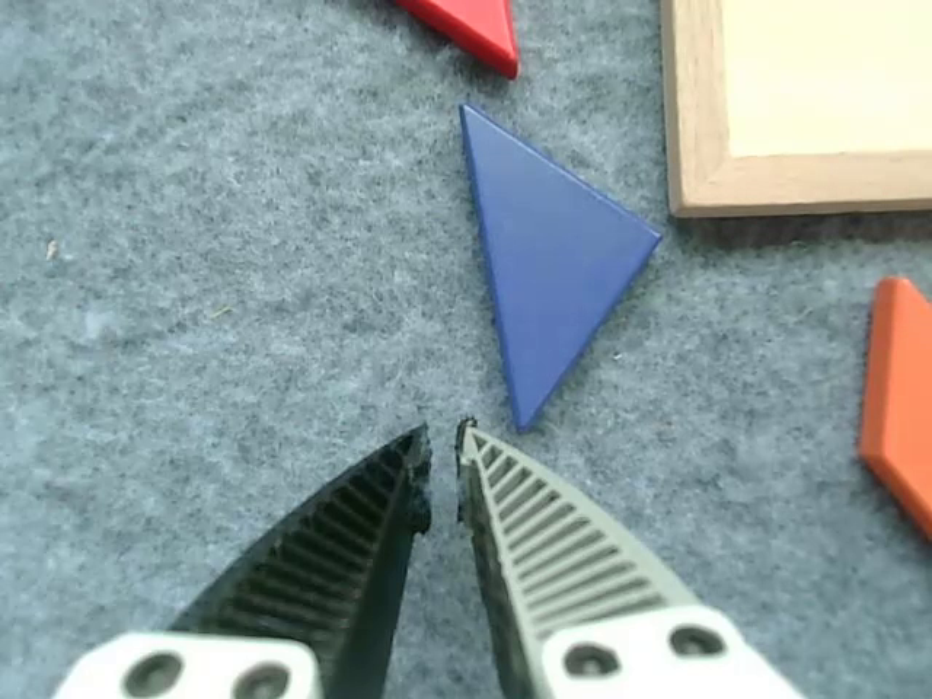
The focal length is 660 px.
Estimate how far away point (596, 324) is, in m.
0.125
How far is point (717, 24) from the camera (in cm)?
12.8
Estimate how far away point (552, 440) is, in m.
0.133
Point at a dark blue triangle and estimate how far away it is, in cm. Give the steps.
Location: (546, 268)
Edges: (486, 268), (659, 237)
Size in pixels = √((659 - 486)² + (268 - 237)²) = 176 px
Physical size ≈ 3.3 cm
Depth = focal length · physical size / size in pixels = 660 · 3.3 / 176 = 12.4 cm
